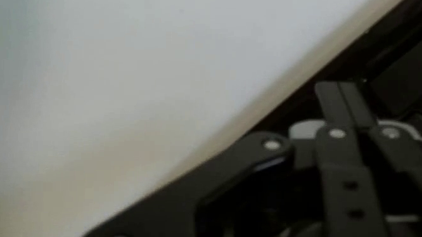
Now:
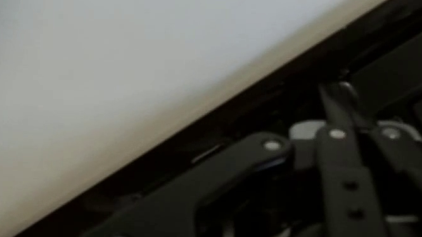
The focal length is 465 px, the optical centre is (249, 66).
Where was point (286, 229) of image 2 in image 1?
on the gripper
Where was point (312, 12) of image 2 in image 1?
[325, 29]
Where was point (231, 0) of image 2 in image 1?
[250, 29]
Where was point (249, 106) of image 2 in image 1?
[281, 123]
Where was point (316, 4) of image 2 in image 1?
[328, 21]
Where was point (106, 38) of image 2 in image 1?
[142, 79]
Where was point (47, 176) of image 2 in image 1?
[107, 210]
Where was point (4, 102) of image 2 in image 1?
[59, 150]
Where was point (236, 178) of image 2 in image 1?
on the gripper
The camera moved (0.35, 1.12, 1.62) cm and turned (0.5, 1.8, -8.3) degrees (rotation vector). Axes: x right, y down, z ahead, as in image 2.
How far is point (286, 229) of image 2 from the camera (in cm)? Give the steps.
In image 1: it moves with the camera, so can't triangulate
Depth ~ 12.4 cm
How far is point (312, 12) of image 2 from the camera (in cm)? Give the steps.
In image 1: (325, 29)
Lens distortion: small
Corrected for the turn = (325, 29) rotated by (-0.5, -1.8, 8.3) degrees = (314, 43)
Parallax in y = 43 - 12 = 31 px
Pixels from centre = 43 - 66 = -23 px
Depth = (focal length * move down - pixels from centre * move ahead) / parallax = (465 * 1.12 - (-23) * 1.62) / 31 = (520.8 - (-37.26)) / 31 = 558.06 / 31 = 18.0 cm
